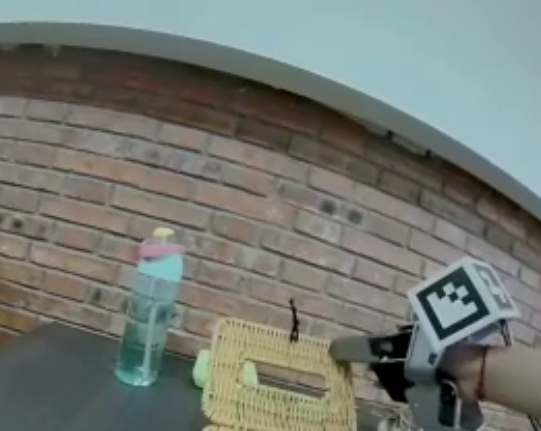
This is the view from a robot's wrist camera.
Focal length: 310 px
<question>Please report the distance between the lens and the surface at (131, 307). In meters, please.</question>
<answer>0.477 meters</answer>
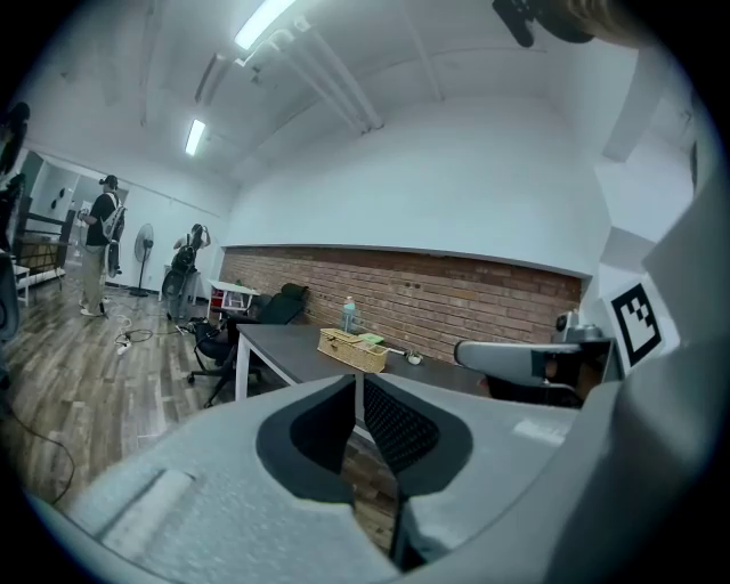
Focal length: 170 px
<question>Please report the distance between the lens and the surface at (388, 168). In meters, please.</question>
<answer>1.286 meters</answer>
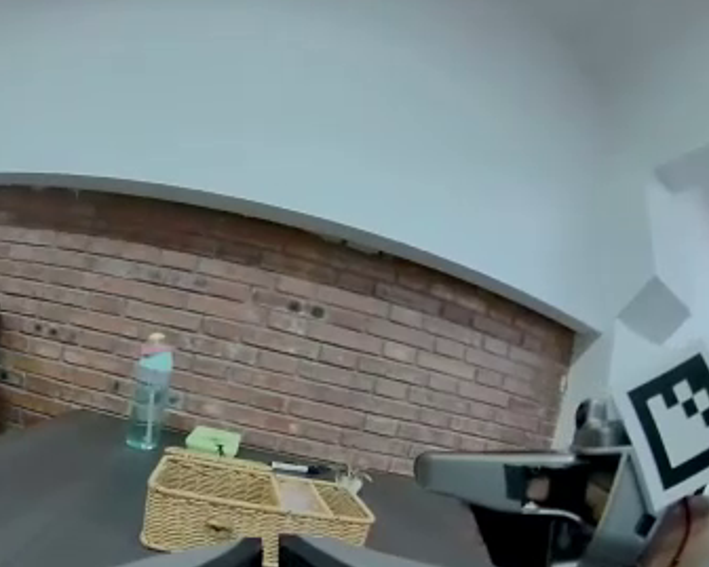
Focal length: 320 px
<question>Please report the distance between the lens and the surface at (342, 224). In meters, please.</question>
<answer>0.918 meters</answer>
